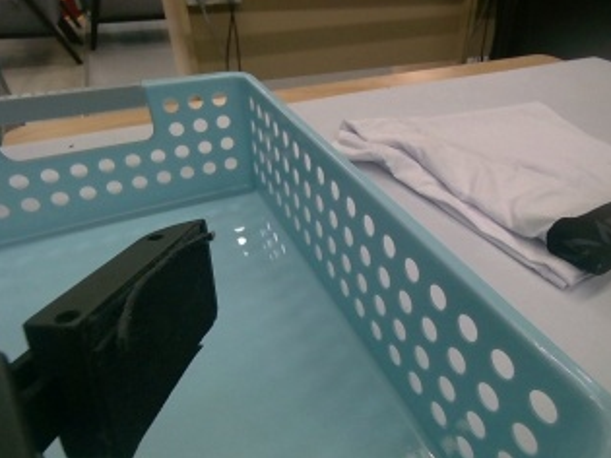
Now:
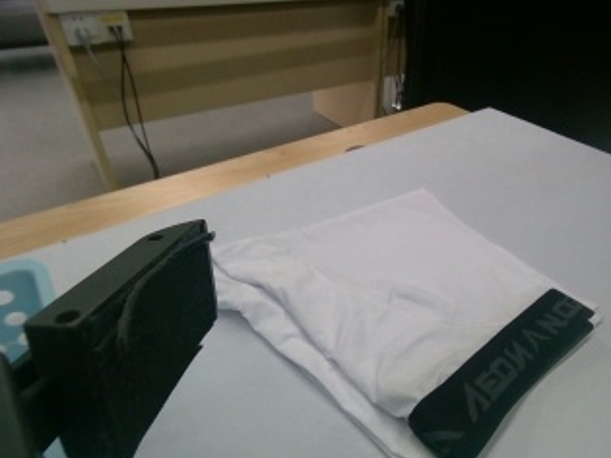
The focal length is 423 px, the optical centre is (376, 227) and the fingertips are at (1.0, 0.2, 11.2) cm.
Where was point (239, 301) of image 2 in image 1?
[382, 153]
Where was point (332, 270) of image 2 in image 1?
[460, 146]
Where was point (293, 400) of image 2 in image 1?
[437, 223]
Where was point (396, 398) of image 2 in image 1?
[533, 222]
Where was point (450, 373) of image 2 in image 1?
[580, 214]
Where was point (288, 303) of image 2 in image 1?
[425, 160]
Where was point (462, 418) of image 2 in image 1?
[597, 238]
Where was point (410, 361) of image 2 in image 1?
[541, 206]
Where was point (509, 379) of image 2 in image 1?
out of view
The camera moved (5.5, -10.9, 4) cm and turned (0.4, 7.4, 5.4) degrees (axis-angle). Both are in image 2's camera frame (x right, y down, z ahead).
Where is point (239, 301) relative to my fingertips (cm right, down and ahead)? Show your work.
Match in image 1: (382, 153)
Lens distortion: small
With the camera's turn undone = (382, 153) rotated by (-0.4, -7.4, -5.4) degrees = (320, 158)
Disparity in y = 158 - 301 = -143 px
Pixels from centre = 158 - 227 = -69 px
Depth = (focal length · move down - pixels from centre · move ahead) / disparity = (423 · (-10.9) - (-69) · 4) / (-143) = (-4610.7 - (-276)) / (-143) = -4334.7 / (-143) = 30.3 cm
Right of the camera = (x - centre x) · depth / focal length = (239 - 376) · 30.3 / 423 = -9.8 cm
Down from the camera = (y - centre y) · depth / focal length = (301 - 227) · 30.3 / 423 = 5.3 cm
Offset = (right, down, depth) - fingertips = (-9.8, 5.3, 30.3) - (1.0, 0.2, 11.2) = (-10.8, 5.1, 19.1) cm
Would the fingertips close on that exact spot? no
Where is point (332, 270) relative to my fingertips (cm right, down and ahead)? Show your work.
Match in image 1: (460, 146)
Lens distortion: small
With the camera's turn undone = (460, 146) rotated by (-0.4, -7.4, -5.4) degrees = (397, 145)
Disparity in y = 145 - 270 = -125 px
Pixels from centre = 145 - 227 = -82 px
Depth = (focal length · move down - pixels from centre · move ahead) / disparity = (423 · (-10.9) - (-82) · 4) / (-125) = (-4610.7 - (-328)) / (-125) = -4282.7 / (-125) = 34.3 cm
Right of the camera = (x - centre x) · depth / focal length = (332 - 376) · 34.3 / 423 = -3.6 cm
Down from the camera = (y - centre y) · depth / focal length = (270 - 227) · 34.3 / 423 = 3.5 cm
Offset = (right, down, depth) - fingertips = (-3.6, 3.5, 34.3) - (1.0, 0.2, 11.2) = (-4.6, 3.3, 23.1) cm
Would the fingertips close on that exact spot? no
